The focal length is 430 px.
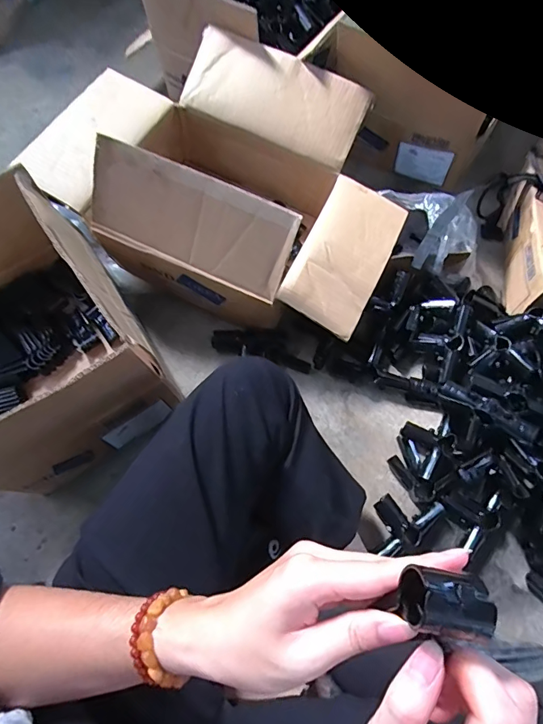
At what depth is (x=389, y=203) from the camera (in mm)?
744

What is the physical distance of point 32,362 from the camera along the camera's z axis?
650 mm

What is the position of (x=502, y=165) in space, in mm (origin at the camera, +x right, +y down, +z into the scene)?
(468, -399, 876)

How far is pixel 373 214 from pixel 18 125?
2.794ft

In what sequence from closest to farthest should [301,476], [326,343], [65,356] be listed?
1. [301,476]
2. [65,356]
3. [326,343]

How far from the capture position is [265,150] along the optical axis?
0.82 meters

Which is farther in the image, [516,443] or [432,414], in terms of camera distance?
[432,414]

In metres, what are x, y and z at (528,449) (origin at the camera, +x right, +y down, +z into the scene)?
(0.356, 0.121, 0.595)

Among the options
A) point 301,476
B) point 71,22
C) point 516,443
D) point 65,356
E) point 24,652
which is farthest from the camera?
point 71,22

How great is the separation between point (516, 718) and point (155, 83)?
124.1cm

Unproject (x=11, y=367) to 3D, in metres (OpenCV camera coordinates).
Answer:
(-0.398, 0.009, 0.662)

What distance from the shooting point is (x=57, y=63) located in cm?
107.6

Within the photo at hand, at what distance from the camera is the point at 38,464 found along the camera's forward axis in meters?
0.59

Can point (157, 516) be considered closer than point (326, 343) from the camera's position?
Yes

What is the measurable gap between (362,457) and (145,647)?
48.3cm

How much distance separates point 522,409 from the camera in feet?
1.99

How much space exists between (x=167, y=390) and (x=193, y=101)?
1.700ft

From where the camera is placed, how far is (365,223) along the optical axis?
0.71 m

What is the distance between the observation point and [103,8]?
4.082ft

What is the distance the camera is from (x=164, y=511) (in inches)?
17.89

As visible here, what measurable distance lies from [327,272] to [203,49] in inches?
18.28

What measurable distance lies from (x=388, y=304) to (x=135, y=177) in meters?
0.43
